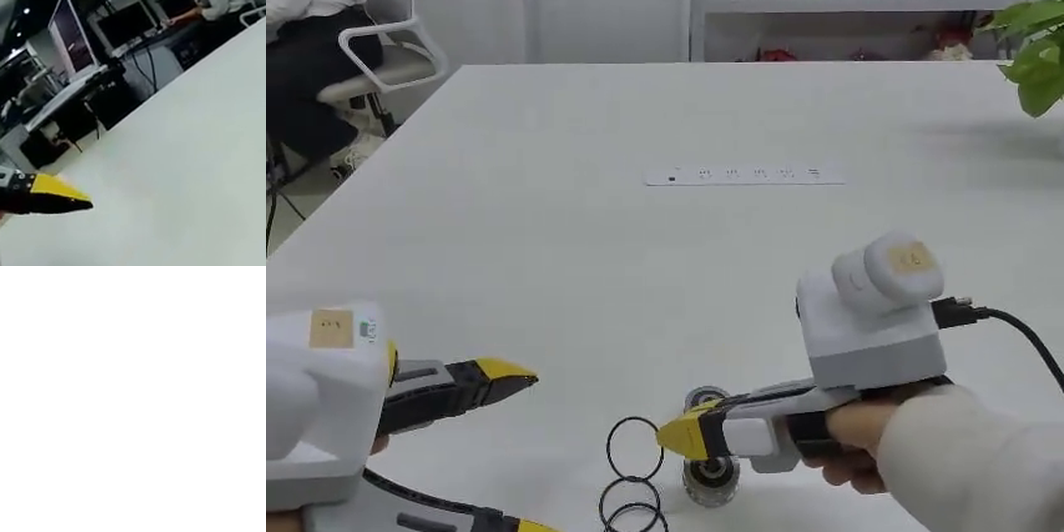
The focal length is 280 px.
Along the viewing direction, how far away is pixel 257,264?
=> 0.15 metres
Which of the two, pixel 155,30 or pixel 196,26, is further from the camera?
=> pixel 155,30
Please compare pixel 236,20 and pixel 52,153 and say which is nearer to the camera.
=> pixel 236,20
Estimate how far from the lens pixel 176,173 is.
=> 0.30 metres
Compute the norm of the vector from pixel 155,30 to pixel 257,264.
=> 2.97 metres
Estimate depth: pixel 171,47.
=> 2.10 metres
